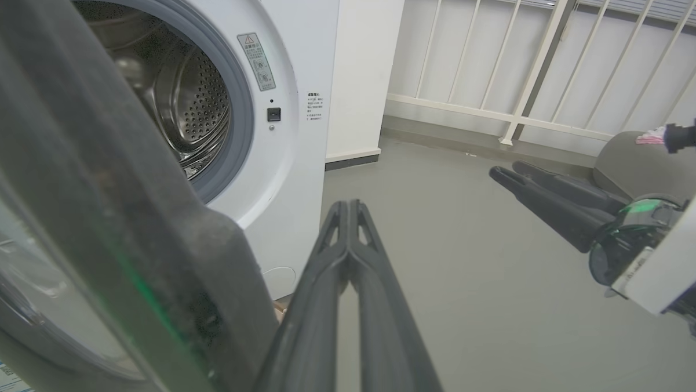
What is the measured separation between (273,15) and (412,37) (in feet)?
5.499

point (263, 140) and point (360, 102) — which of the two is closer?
point (263, 140)

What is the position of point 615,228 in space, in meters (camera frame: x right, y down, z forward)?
(0.162, 0.020, 0.165)

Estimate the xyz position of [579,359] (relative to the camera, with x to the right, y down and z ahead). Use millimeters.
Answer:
(585, 416, 687)

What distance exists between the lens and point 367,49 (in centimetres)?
113.7

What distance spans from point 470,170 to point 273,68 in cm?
135.7

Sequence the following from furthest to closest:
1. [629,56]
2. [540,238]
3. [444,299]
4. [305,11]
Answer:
[629,56]
[540,238]
[444,299]
[305,11]

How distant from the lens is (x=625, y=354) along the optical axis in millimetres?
712

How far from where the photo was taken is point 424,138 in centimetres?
189.8

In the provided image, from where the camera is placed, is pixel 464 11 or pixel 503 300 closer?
pixel 503 300

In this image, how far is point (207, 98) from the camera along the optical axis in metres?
0.754

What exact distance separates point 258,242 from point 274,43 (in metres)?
0.358

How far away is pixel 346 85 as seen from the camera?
1.170 metres

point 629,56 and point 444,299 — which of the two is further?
point 629,56

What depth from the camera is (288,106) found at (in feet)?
1.556

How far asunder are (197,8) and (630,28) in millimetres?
2128

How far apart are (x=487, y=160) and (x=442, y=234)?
869mm

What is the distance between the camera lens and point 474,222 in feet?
3.720

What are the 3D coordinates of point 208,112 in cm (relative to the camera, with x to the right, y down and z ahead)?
(-36.8, -22.1, 75.0)

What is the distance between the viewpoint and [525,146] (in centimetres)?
192.5

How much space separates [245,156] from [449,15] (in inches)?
68.23

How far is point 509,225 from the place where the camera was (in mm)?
1140

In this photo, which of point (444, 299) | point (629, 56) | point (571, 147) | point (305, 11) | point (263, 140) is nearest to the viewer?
point (305, 11)
